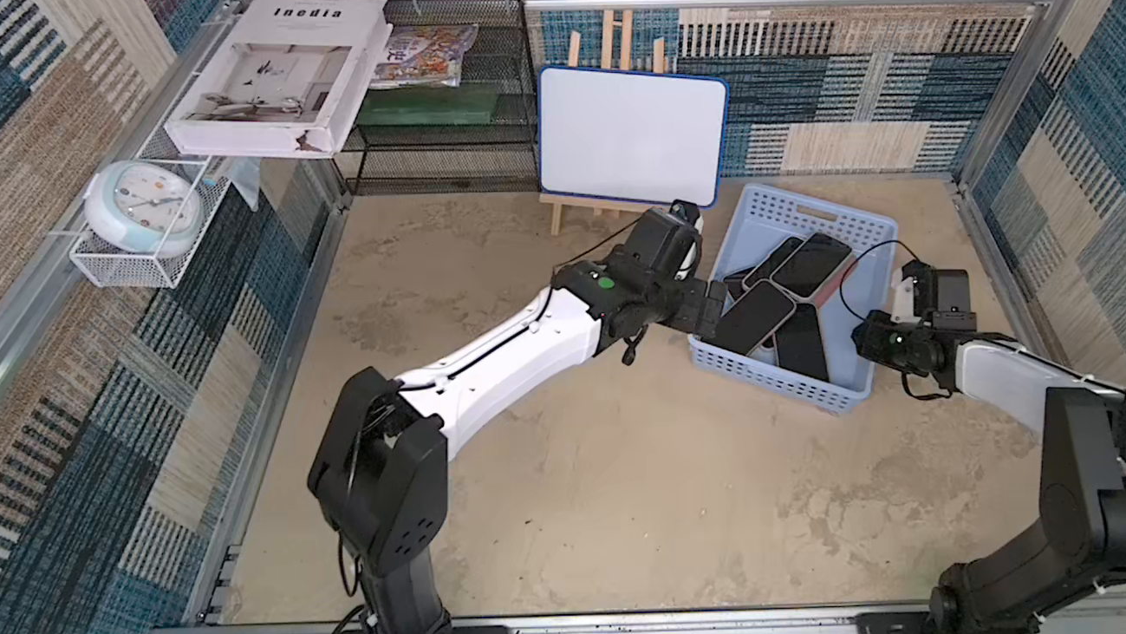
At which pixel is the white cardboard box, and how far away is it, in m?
(291, 75), 0.766 m
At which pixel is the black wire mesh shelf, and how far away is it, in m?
(478, 136), 1.170 m
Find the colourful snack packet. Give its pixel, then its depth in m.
(431, 56), 0.858 m
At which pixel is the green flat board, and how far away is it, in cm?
(477, 104), 102.9 cm
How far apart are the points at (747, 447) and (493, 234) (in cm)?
55.8
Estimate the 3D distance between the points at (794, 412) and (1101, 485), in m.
0.490
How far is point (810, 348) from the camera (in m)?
0.989
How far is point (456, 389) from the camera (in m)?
0.491
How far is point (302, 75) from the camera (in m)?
0.764
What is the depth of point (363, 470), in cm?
49.1
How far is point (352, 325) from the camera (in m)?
1.042
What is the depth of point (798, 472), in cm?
88.9
